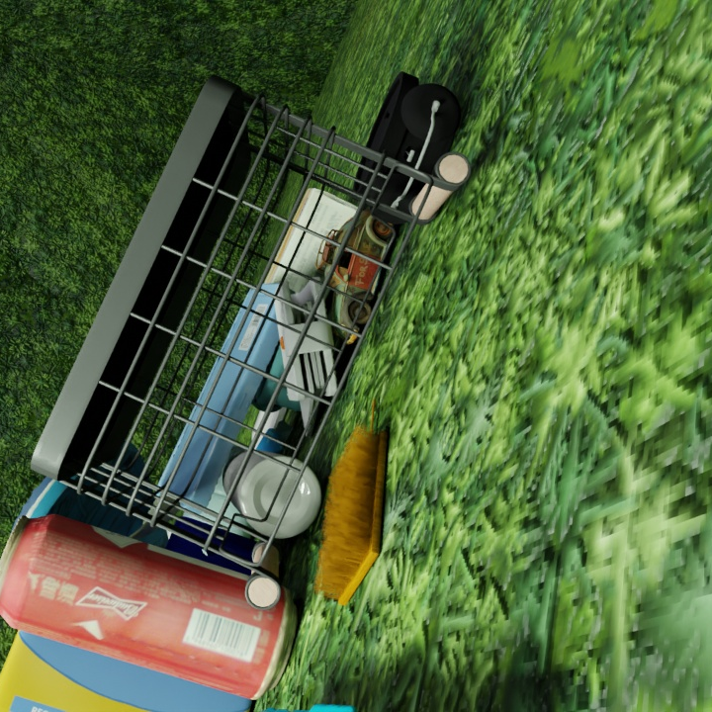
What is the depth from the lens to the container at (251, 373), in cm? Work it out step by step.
Opposite edges: (413, 77), (194, 555)
Real span parallel to the image plane ~ 28.4 cm
Apparent span = sqrt((413 - 194)**2 + (555 - 77)**2) = 526 px
Focal length ~ 910 px
Distance from the camera = focal length * real span / apparent span = 910 * 28.4 / 526 = 49.1 cm
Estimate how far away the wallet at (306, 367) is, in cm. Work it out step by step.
Opposite edges: (287, 287), (307, 435)
Real span parallel to the image plane ~ 11.3 cm
Apparent span = sqrt((307 - 287)**2 + (435 - 287)**2) = 149 px
Distance from the camera = focal length * real span / apparent span = 910 * 11.3 / 149 = 69.0 cm
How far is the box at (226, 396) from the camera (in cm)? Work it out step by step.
Opposite edges: (278, 285), (180, 496)
Real span parallel to the image plane ~ 20.3 cm
Apparent span = sqrt((278 - 180)**2 + (496 - 285)**2) = 233 px
Distance from the camera = focal length * real span / apparent span = 910 * 20.3 / 233 = 79.3 cm
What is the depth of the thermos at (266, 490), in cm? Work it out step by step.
Opposite edges: (223, 487), (321, 487)
Real span parallel to the image plane ~ 7.4 cm
Apparent span = 321 - 223 = 98 px
Distance from the camera = focal length * real span / apparent span = 910 * 7.4 / 98 = 68.7 cm
